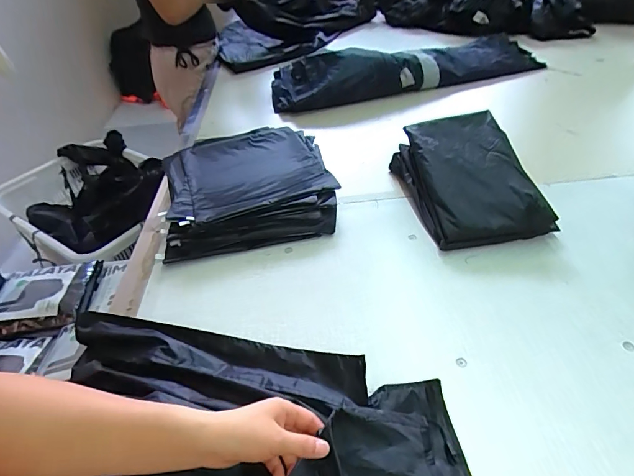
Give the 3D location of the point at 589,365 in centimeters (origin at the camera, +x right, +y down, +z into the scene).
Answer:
(34.1, 16.0, 47.9)

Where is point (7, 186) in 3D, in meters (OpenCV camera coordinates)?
(-1.358, -0.227, 1.680)

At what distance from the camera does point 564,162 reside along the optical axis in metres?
1.263

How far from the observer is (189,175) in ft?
2.775

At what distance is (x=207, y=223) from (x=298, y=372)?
0.313m

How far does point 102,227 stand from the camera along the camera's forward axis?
1.473 metres

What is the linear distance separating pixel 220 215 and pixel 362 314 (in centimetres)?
30.9

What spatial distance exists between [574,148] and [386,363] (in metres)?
1.160

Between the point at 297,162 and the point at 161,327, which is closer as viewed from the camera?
the point at 161,327

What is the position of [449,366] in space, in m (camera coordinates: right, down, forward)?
(0.169, 0.165, 0.490)

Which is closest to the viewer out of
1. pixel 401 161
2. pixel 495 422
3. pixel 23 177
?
pixel 495 422

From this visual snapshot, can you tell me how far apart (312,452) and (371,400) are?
110mm

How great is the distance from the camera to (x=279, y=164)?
85.2 centimetres

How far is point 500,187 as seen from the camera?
67.4 cm

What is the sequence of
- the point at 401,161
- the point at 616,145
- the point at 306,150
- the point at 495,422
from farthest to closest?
1. the point at 616,145
2. the point at 306,150
3. the point at 401,161
4. the point at 495,422

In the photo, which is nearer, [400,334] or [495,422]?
[495,422]

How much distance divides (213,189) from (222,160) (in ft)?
0.363

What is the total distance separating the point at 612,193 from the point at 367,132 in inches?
22.42

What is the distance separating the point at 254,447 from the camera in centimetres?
35.4

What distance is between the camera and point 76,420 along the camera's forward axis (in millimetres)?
320

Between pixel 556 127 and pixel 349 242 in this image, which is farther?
pixel 556 127

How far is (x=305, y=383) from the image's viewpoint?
1.575ft

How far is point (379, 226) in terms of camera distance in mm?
691
